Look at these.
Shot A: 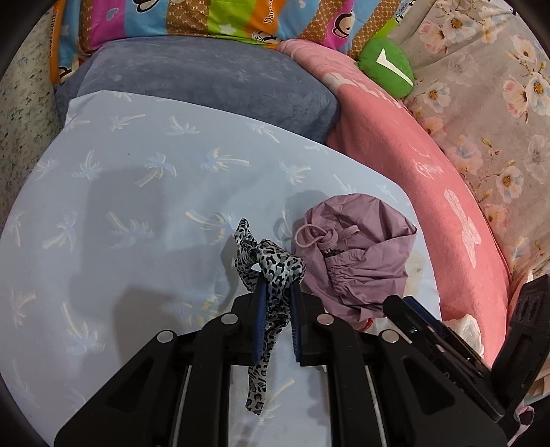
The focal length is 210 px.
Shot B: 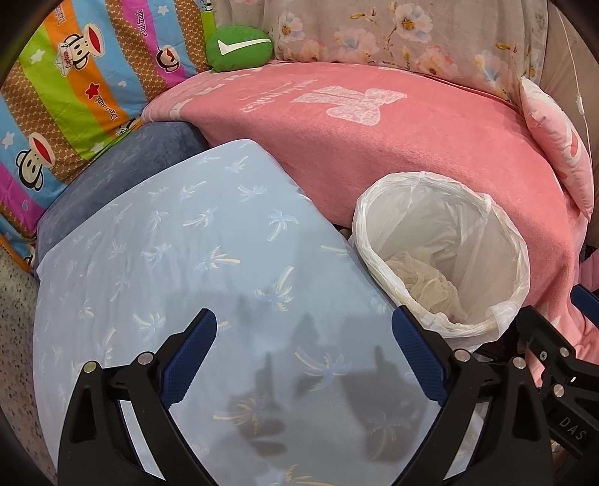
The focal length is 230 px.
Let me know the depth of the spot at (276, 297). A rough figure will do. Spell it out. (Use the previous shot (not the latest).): One hundred fourteen millimetres
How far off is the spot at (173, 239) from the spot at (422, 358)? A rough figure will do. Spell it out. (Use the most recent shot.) Three hundred twenty-seven millimetres
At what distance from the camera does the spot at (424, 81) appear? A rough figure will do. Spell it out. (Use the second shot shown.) Five hundred eighty-three millimetres
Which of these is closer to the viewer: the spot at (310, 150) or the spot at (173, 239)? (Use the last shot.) The spot at (173, 239)
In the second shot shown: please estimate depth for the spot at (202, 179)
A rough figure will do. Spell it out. Three hundred seventy-seven millimetres
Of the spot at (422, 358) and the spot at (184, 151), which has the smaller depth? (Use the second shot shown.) The spot at (422, 358)
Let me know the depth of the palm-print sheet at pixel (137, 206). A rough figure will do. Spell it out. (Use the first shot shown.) One hundred seventy millimetres
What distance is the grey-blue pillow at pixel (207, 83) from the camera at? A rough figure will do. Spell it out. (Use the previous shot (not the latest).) Three hundred forty-two millimetres
